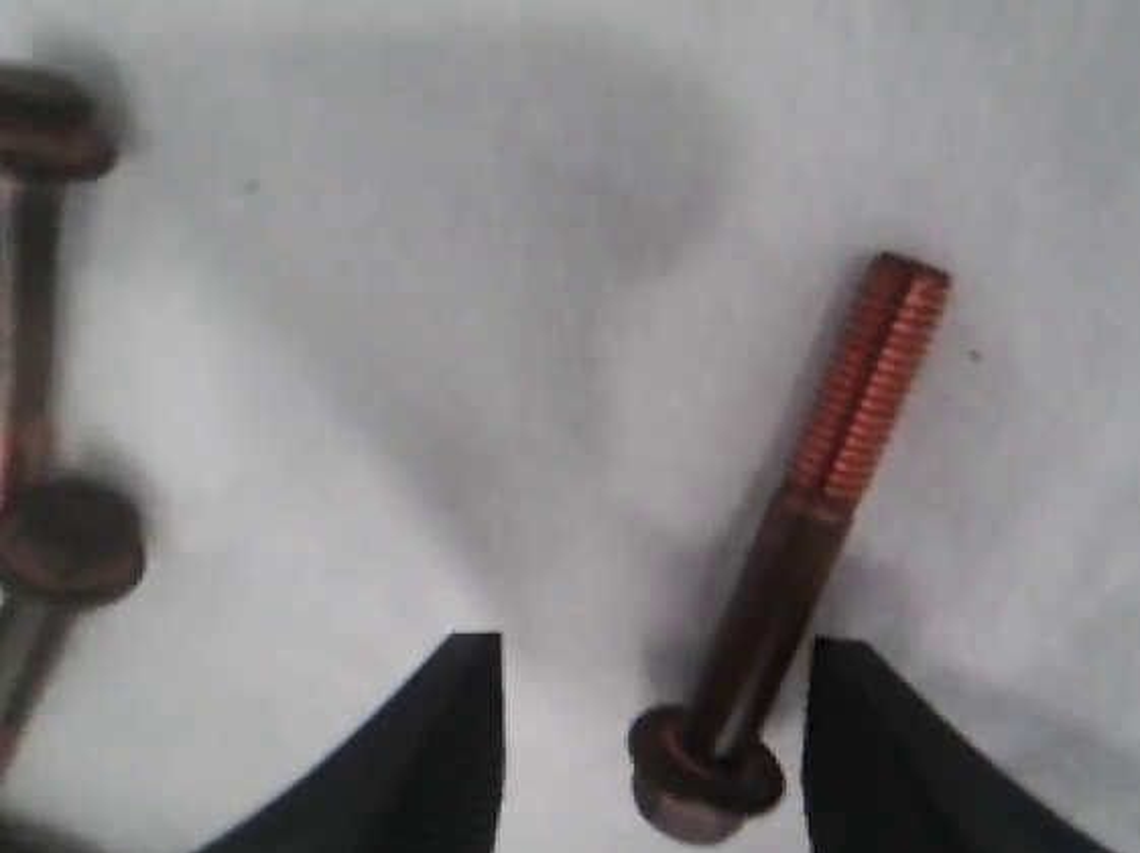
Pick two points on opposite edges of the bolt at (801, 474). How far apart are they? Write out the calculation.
True size ~ 7.1 cm
Edges: (680, 840), (872, 262)
Size in pixels = sqrt((872 - 680)**2 + (840 - 262)**2) = 609 px
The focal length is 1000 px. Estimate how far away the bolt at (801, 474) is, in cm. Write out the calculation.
Depth = focal length * true size / size in pixels = 1000 * 7.1 / 609 = 11.7 cm
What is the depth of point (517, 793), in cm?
14.3
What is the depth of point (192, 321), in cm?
13.2
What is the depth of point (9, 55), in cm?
12.8
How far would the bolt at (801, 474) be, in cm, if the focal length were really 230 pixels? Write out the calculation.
Depth = focal length * true size / size in pixels = 230 * 7.1 / 609 = 2.7 cm
